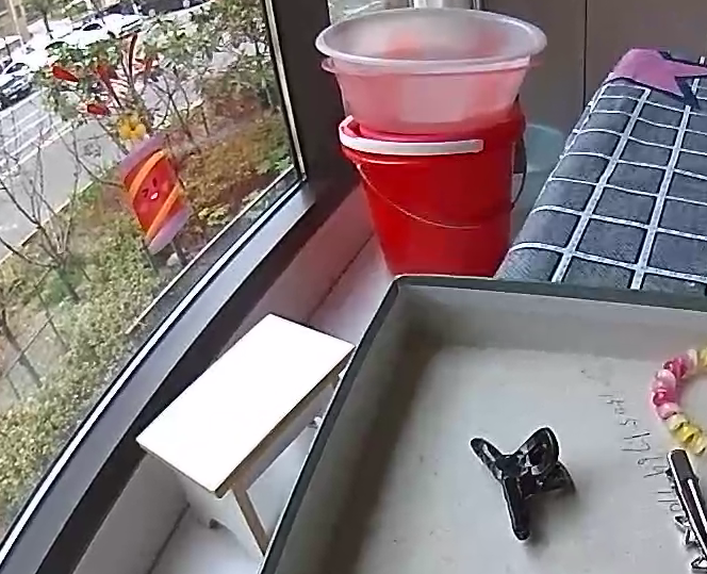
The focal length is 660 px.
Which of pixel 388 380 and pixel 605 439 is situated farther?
pixel 388 380

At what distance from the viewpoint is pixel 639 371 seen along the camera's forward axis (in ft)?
0.85

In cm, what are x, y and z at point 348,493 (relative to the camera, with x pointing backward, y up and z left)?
(-23.0, -7.4, 0.3)

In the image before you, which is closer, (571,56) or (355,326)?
(355,326)

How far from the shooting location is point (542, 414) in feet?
0.82

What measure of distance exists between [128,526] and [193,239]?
47.5cm

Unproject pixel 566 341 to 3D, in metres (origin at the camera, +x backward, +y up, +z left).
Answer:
(-0.274, -0.022, -0.092)

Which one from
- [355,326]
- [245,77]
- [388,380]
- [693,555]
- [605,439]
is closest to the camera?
[693,555]

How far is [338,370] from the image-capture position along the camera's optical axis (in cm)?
88.1

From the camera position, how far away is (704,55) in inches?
51.88

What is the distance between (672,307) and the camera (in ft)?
0.82

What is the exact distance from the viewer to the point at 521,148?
4.010 feet

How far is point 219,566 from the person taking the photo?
88.1 cm

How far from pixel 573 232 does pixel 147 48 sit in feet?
2.64

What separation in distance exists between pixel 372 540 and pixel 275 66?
1.16 m

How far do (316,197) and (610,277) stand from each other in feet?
3.40

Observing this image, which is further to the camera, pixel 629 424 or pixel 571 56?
pixel 571 56

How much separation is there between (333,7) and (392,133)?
15.29 inches

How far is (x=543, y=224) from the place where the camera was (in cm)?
36.7

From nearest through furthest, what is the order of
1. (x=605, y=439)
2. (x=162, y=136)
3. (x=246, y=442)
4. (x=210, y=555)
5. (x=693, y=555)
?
(x=693, y=555), (x=605, y=439), (x=246, y=442), (x=210, y=555), (x=162, y=136)

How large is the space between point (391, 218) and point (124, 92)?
21.35 inches

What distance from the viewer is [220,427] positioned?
829 mm

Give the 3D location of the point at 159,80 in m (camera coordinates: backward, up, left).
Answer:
(-0.968, 0.329, 0.313)
